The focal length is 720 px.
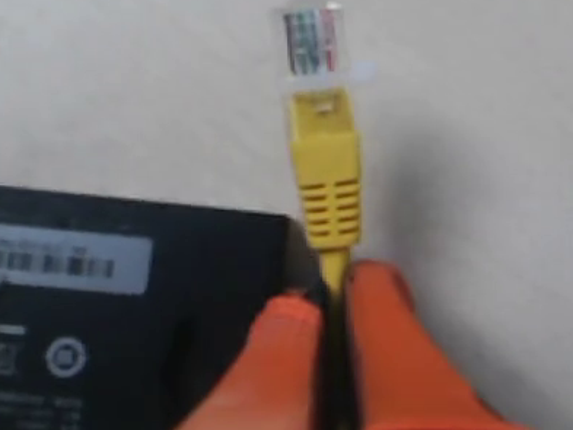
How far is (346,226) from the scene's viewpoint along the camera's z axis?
11.2 centimetres

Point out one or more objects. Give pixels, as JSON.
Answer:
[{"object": "clear plug", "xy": [312, 43]}]

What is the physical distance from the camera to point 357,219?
0.368 ft

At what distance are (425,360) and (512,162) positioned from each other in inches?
2.75

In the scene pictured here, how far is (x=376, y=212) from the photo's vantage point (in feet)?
0.477

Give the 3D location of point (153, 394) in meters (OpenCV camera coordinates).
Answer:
(-0.021, 0.028, 0.119)

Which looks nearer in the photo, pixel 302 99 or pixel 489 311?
pixel 302 99

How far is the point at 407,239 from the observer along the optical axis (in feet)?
0.476

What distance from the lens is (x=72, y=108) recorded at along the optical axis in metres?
0.147

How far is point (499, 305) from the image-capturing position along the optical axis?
0.144 meters

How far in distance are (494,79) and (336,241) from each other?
5.8 cm

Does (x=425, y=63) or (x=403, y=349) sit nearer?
(x=403, y=349)

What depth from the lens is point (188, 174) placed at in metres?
0.146

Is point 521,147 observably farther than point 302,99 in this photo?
Yes

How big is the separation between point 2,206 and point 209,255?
0.034 meters

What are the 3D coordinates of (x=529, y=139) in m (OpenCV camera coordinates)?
(0.050, -0.016, 0.145)

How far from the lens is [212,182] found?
0.480ft
